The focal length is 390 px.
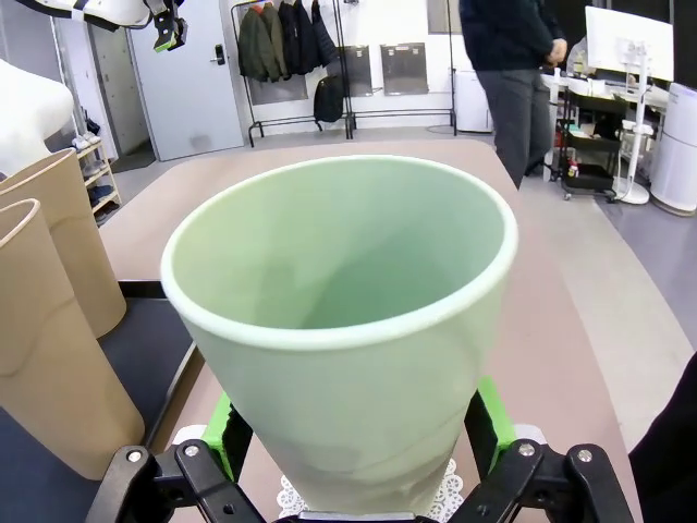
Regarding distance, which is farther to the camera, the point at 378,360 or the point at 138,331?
the point at 138,331

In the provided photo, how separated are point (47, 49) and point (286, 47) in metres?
2.179

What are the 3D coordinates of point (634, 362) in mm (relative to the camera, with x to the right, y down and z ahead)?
(1076, 333, 1198)

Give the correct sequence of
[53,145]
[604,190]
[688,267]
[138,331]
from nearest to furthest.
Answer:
1. [138,331]
2. [688,267]
3. [604,190]
4. [53,145]

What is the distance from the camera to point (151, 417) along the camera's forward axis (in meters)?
0.235

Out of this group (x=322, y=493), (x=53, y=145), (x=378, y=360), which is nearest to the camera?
(x=378, y=360)

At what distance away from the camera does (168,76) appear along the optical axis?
338.1cm

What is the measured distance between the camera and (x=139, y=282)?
35.0 centimetres

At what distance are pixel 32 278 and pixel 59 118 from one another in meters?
0.649

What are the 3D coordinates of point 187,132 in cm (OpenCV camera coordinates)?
(-170.0, -148.8, 373.3)

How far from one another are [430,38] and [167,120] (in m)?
2.791

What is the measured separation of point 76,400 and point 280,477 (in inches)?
4.66

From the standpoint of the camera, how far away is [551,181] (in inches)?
97.48

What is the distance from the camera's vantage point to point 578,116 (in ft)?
7.224

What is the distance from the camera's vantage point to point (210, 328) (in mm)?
64

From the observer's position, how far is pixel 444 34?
316.0 cm

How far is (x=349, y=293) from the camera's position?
139 millimetres

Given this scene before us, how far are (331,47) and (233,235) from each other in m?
3.603

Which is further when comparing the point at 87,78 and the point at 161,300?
the point at 87,78

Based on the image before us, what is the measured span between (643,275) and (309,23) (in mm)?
3200

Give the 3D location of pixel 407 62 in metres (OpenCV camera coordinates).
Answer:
(0.553, -2.021, 3.385)

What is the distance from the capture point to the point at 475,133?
344.4cm
